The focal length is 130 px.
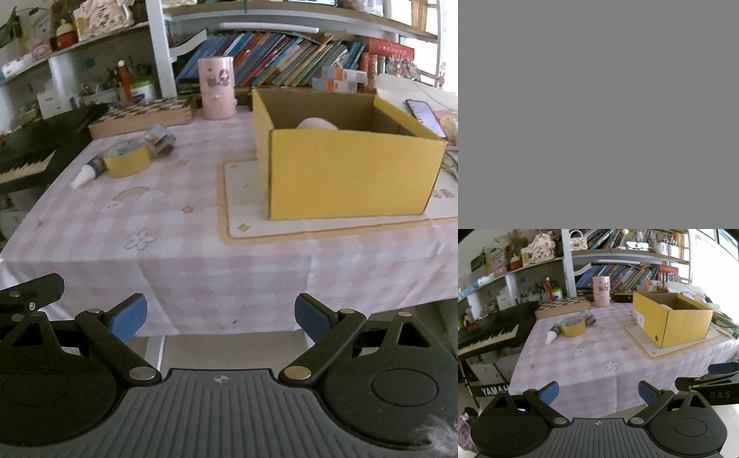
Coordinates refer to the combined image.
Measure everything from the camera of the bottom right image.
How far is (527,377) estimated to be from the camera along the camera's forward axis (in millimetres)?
303

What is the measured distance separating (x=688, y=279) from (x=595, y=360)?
108.3 cm

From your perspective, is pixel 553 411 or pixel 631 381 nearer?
pixel 553 411

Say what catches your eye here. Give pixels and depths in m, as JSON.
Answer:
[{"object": "pink checked tablecloth", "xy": [598, 356], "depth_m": 0.354}, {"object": "small wrapped packet", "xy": [588, 317], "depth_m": 0.482}, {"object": "pink cylinder holder", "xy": [600, 290], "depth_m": 0.622}, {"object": "chessboard box", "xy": [563, 306], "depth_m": 0.615}, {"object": "small glue bottle", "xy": [553, 334], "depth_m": 0.422}, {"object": "black keyboard", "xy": [487, 333], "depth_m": 0.531}]

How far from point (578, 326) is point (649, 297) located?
1.010 feet

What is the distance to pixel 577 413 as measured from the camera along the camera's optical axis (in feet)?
1.19

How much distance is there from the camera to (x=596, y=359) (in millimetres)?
342

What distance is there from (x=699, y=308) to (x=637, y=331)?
0.28 m

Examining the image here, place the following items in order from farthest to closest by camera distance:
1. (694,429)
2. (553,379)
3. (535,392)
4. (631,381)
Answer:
(631,381) → (553,379) → (535,392) → (694,429)

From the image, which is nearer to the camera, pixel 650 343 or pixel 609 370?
pixel 609 370

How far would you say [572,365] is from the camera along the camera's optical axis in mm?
333

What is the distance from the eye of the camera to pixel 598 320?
0.54 metres

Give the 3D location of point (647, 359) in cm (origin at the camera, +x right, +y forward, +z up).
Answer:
(12.7, 33.1, -2.3)

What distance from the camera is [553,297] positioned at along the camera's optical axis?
2.494 feet

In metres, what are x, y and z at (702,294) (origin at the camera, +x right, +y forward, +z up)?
(0.732, 0.650, 0.396)

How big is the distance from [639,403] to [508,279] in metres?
1.00

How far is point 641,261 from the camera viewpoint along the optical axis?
83.3 cm

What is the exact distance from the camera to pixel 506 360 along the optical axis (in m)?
0.94
